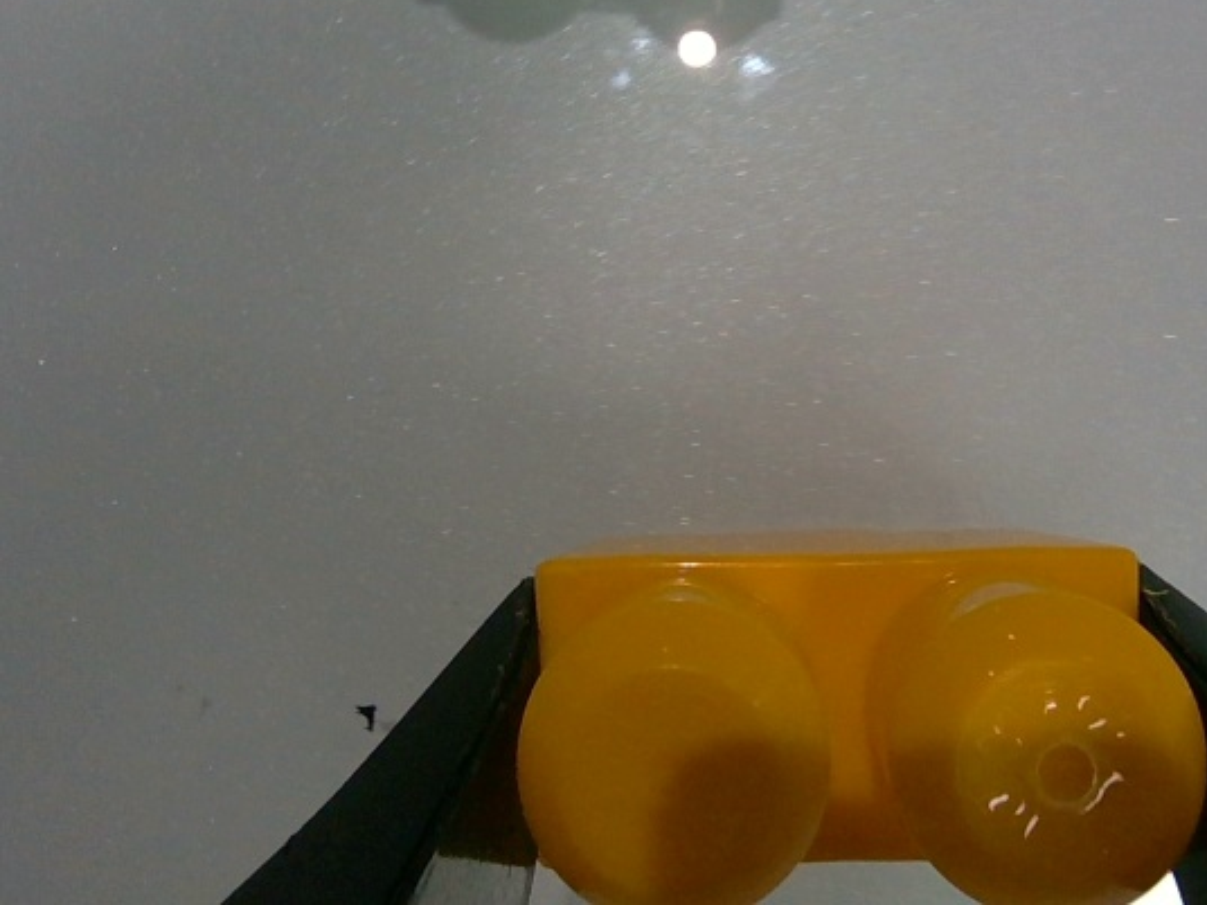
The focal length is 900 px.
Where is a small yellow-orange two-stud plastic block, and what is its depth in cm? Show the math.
Position in the image: (757, 703)
Edge pixels: (525, 719), (1199, 719)
Apparent size = 1199 - 525 = 674 px
True size: about 5.5 cm
Distance from the camera = focal length * true size / apparent size = 900 * 5.5 / 674 = 7.3 cm
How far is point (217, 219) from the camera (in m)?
0.159
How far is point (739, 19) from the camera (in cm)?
16.1
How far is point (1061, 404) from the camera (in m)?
0.153
